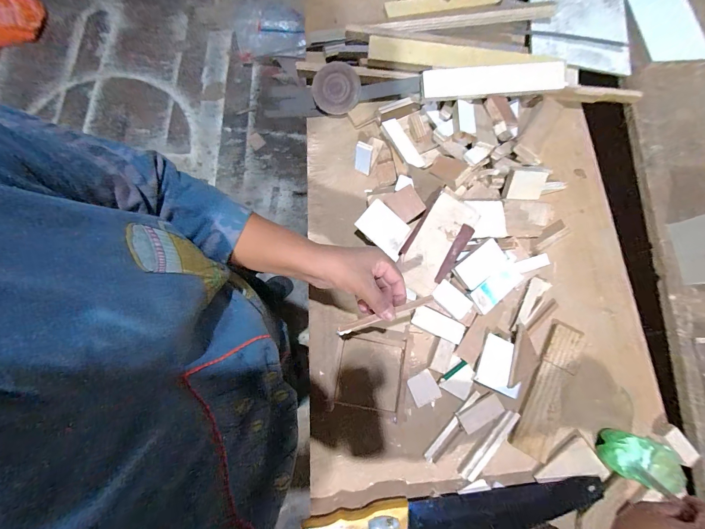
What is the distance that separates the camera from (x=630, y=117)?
0.557m

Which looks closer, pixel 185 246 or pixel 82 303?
pixel 82 303

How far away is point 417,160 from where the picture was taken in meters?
0.511

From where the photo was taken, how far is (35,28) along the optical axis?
4.830 ft

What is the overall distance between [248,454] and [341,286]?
181 mm

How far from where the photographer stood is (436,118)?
1.760ft

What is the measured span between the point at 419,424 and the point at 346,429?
0.356ft

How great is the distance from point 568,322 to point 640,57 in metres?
0.547

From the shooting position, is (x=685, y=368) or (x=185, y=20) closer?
(x=685, y=368)

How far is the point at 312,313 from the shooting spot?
0.484 m

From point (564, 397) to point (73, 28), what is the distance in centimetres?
247.6

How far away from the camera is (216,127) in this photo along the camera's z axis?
143.0 cm

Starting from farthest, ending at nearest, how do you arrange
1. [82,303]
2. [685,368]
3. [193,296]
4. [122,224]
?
[685,368]
[193,296]
[122,224]
[82,303]

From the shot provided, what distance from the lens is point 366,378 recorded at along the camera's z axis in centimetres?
45.7

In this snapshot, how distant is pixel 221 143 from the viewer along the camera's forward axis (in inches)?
55.48

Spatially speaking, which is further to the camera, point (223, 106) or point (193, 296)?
point (223, 106)

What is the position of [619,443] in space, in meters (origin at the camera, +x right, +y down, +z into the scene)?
(0.367, 0.245, 0.413)

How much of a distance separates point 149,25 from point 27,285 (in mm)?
2068

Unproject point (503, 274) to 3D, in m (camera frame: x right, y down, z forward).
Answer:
(0.233, 0.015, 0.466)

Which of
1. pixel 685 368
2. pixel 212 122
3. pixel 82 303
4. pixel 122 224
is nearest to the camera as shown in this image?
pixel 82 303

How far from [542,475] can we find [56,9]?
2.739 meters

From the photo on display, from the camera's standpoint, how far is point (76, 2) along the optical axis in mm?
1595

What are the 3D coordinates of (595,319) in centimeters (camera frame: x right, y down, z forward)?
(39.4, 8.9, 48.8)
